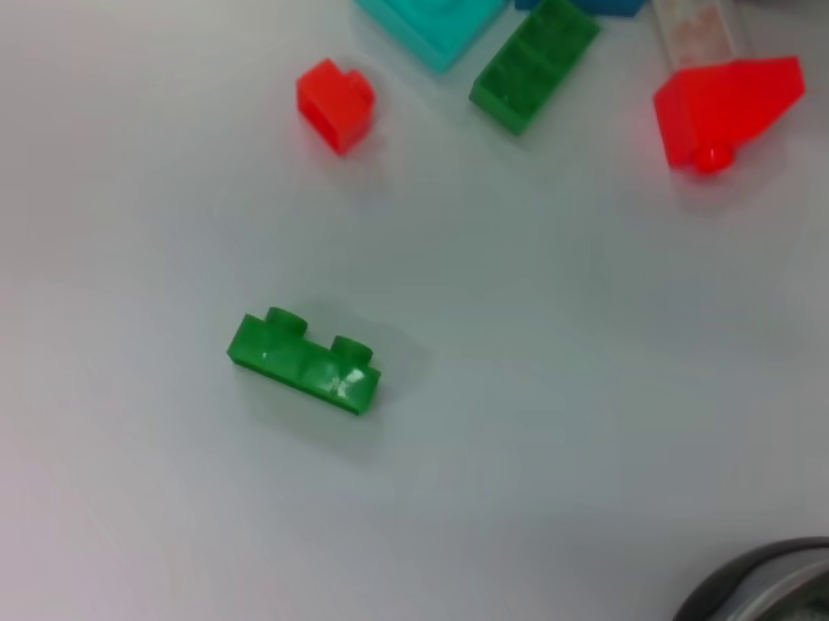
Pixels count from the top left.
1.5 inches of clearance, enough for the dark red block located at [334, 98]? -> Yes
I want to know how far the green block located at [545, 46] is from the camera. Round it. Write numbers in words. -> Eight inches
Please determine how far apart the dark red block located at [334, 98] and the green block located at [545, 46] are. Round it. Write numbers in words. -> Two inches
